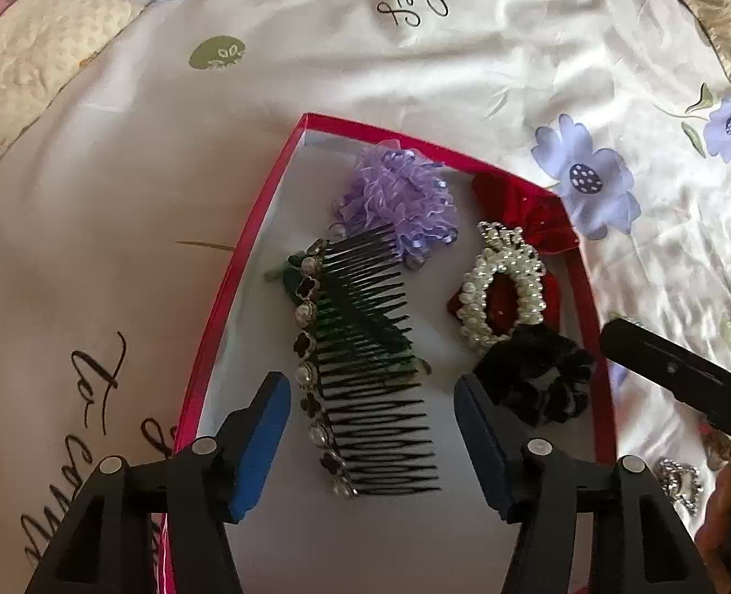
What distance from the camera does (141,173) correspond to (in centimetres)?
18.5

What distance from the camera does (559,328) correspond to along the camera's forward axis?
7.67 inches

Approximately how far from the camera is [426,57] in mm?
275

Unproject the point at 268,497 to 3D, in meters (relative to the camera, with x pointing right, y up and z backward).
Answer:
(-0.040, -0.082, -0.120)

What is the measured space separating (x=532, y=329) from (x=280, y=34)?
34.0 centimetres

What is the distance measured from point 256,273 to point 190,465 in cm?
11.4

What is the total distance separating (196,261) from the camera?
0.550 ft

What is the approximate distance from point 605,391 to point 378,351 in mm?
140

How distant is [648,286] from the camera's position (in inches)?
9.85

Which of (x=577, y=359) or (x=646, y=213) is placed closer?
(x=577, y=359)

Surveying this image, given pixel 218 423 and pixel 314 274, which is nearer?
pixel 218 423

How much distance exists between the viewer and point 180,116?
0.701 feet

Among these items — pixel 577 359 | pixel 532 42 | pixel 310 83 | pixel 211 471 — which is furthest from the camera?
pixel 532 42

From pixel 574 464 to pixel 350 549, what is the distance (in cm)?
10.1

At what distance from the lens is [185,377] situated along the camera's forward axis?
138 millimetres

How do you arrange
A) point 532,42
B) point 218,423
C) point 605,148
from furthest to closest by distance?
point 605,148 > point 532,42 > point 218,423

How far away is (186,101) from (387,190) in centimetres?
19.3

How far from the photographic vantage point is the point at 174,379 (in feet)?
0.45

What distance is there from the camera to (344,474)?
12.8 centimetres

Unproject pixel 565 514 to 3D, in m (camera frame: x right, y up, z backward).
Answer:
(0.041, -0.045, -0.051)

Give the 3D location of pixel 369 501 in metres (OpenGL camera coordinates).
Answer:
(0.001, -0.088, -0.129)

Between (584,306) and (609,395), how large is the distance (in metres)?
0.06

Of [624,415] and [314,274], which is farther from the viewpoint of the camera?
[624,415]
